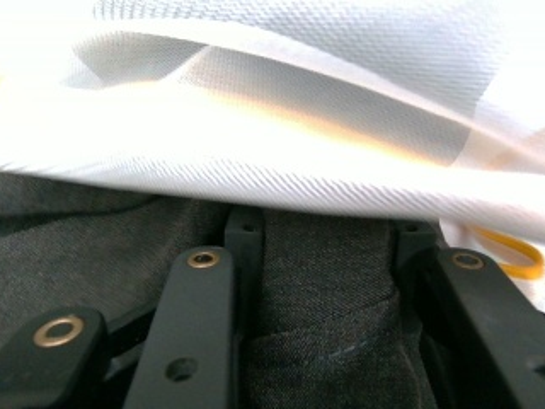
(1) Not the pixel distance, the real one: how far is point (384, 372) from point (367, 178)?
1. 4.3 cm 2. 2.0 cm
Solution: 1
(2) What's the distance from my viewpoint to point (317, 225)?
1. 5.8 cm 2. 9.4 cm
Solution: 2
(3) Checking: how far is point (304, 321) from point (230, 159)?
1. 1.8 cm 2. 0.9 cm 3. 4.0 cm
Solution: 3
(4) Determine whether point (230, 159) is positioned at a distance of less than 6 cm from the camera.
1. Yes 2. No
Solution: 2
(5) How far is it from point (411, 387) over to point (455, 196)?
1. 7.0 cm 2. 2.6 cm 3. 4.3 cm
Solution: 3
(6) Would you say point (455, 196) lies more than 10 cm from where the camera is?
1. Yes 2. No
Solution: 2
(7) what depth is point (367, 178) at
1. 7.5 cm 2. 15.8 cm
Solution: 1
